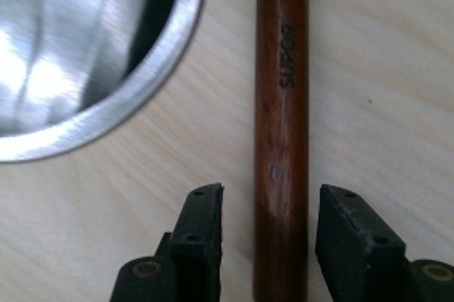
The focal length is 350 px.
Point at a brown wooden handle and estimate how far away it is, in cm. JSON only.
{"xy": [281, 154], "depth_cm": 9.5}
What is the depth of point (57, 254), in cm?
12.9
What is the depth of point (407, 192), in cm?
12.6
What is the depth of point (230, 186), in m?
0.129
